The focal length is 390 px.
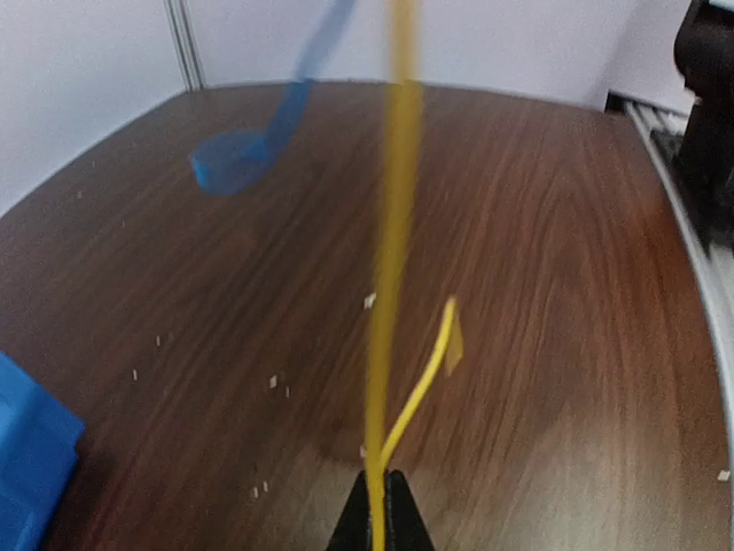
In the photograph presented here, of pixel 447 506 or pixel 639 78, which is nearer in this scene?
pixel 447 506

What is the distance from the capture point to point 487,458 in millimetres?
127

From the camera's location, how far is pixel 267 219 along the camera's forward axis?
0.804 feet

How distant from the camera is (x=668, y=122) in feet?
1.180

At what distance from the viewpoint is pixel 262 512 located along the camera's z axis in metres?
0.118

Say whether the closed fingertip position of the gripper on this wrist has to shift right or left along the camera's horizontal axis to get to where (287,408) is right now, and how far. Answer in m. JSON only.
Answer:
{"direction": "left", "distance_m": 0.037}

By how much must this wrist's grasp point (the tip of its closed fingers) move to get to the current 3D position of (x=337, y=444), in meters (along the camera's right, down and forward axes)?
(-0.016, 0.006, 0.043)

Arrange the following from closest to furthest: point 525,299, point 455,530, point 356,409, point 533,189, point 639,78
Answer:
point 455,530 → point 356,409 → point 525,299 → point 533,189 → point 639,78

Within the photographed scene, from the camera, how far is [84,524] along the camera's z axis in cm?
10.8

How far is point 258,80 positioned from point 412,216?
0.528 m

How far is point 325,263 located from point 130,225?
0.180 m

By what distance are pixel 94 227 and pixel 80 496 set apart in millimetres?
238

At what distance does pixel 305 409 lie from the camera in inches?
5.82

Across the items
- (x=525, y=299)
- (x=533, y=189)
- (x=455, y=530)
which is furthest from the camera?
(x=533, y=189)

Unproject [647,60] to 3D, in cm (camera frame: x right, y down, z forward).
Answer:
(35.1, -29.4, 35.6)

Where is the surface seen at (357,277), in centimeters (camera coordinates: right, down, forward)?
(-1.0, -0.5, 20.0)

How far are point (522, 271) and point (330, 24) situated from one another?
1.614 ft

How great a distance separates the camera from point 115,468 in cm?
12.8

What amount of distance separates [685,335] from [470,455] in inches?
5.12

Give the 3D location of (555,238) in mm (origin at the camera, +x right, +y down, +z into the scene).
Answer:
(106, -29, 211)

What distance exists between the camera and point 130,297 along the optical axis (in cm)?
20.3

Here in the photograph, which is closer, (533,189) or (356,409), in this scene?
(356,409)

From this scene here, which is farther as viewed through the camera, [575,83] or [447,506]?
[575,83]

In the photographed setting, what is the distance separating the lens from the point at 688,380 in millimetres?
135

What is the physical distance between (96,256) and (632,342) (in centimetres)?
34.5

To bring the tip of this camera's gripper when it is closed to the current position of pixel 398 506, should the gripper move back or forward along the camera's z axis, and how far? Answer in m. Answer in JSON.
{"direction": "back", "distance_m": 0.021}

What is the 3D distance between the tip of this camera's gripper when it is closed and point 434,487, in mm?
38
